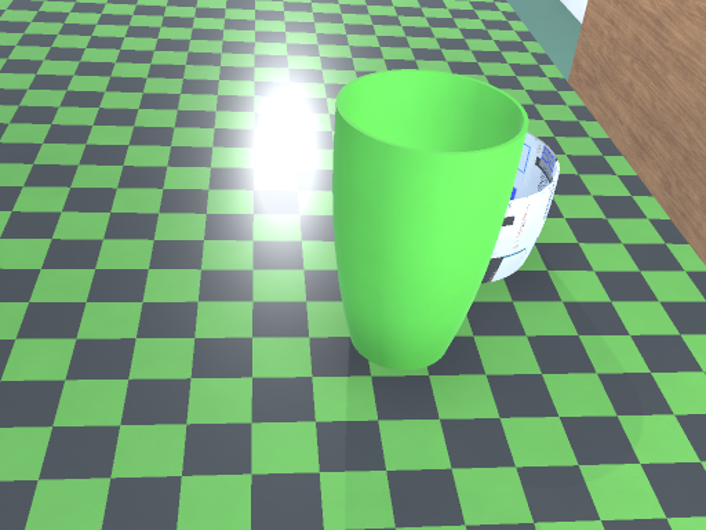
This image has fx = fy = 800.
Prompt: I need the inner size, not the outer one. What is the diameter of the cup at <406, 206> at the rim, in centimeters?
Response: 8.2

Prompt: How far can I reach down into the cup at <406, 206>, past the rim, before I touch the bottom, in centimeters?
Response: 13.0

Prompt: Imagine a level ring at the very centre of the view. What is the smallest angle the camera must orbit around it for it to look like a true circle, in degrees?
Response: 54

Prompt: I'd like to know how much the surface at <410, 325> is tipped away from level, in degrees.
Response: 80

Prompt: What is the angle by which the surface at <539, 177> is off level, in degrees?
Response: 87

